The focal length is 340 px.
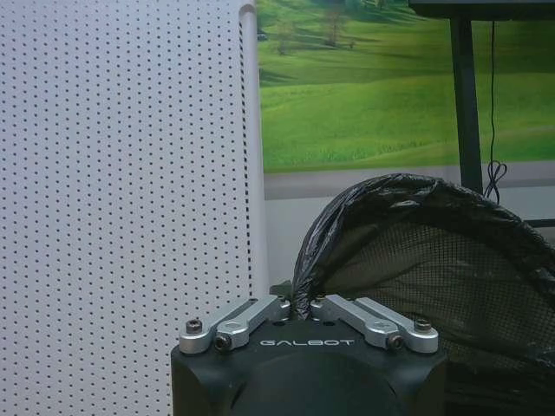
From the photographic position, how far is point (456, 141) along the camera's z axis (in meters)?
1.109

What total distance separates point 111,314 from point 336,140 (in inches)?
32.18

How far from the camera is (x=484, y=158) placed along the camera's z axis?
110.8cm

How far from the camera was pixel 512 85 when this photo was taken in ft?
3.673

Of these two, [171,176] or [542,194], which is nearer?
[171,176]

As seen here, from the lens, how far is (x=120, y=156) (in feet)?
1.836

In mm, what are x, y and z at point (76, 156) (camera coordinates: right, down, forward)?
(-332, -94, 558)

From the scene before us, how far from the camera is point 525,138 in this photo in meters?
1.113

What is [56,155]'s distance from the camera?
557 mm

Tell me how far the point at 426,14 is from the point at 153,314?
0.974m

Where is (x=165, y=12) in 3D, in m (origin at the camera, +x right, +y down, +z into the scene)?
(-0.191, -0.341, 0.572)

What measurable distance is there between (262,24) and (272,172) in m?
0.482

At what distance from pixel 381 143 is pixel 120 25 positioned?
0.809 m

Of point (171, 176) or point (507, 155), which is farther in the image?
point (507, 155)

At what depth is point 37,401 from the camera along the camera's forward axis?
53.7cm

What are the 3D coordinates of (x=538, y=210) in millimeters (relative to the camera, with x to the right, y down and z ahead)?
(851, -11, 1104)

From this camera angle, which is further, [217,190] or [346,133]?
[346,133]

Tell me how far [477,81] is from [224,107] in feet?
3.163

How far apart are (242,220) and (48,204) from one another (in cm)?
31.7

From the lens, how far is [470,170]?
96.8 cm

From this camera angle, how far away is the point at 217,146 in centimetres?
56.5
